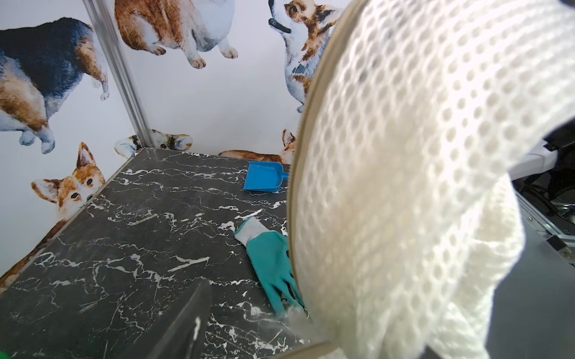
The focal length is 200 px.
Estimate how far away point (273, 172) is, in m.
0.644
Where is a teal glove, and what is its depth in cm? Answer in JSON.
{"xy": [264, 242], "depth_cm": 45.6}
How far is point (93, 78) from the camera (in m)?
0.518
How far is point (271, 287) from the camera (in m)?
0.395
